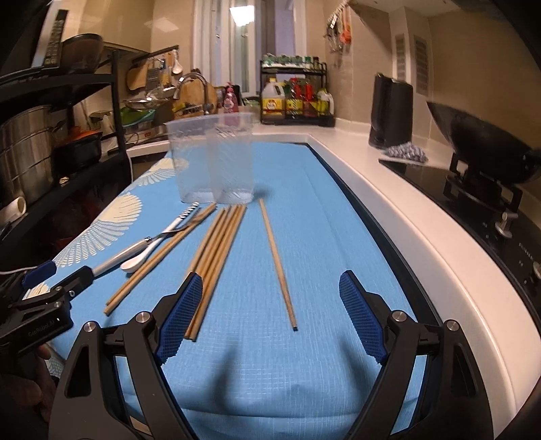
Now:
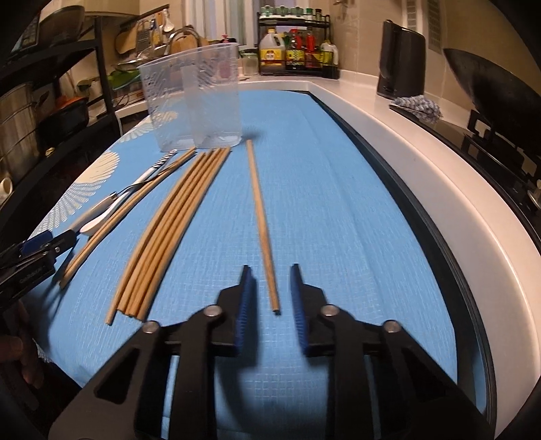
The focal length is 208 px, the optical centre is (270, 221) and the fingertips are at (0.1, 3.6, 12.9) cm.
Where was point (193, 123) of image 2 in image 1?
[212, 179]
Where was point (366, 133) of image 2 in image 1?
[358, 192]
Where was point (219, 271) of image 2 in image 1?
[251, 303]
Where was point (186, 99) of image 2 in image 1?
[207, 158]
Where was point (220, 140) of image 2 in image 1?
[235, 196]
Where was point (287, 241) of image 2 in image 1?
[299, 282]
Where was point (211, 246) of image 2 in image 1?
[242, 286]
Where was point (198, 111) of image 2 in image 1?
[217, 169]
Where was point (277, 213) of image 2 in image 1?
[290, 262]
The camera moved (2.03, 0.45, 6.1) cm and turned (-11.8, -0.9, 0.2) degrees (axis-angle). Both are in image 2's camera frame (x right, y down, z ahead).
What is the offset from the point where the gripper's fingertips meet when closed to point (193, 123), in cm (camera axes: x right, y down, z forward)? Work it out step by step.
In image 1: (212, 179)
Lens distortion: too large to triangulate
Depth by eye: about 26.7 cm
Right of the camera: about -11.3 cm
Down from the camera: about -14.4 cm
From the fingertips = (right, down, depth) - fingertips = (-11.3, -14.4, 26.7) - (0.1, 3.6, 12.9) = (-11.4, -18.0, 13.8) cm
Between the fingers? no
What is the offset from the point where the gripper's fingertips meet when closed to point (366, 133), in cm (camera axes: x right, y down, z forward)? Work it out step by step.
In image 1: (358, 192)
Lens distortion: too large to triangulate
Depth by eye: about 25.5 cm
Right of the camera: about 13.7 cm
Down from the camera: about -12.5 cm
From the fingertips = (right, down, depth) - fingertips = (13.7, -12.5, 25.5) - (0.1, 3.6, 12.9) = (13.6, -16.1, 12.6) cm
Between the fingers? no
